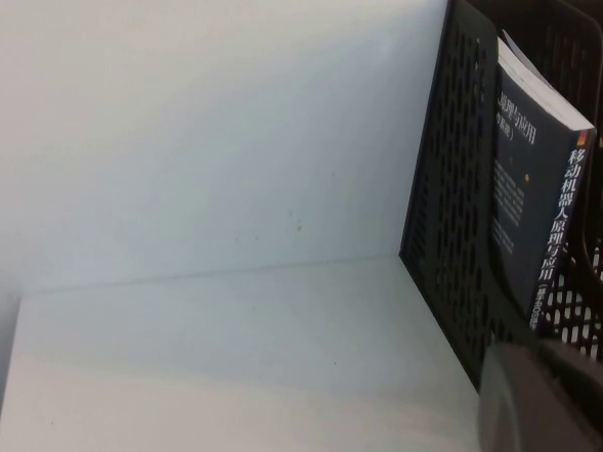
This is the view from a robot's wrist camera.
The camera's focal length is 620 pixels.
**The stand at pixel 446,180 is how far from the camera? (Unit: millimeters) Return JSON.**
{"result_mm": 550}

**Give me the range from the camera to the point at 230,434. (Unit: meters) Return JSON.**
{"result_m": 0.484}

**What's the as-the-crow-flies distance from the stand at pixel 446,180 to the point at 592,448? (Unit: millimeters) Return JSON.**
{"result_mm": 489}

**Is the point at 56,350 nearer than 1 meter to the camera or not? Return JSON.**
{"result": true}

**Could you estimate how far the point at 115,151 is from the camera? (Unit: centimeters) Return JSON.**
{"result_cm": 52.8}

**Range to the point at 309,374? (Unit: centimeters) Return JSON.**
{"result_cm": 53.8}

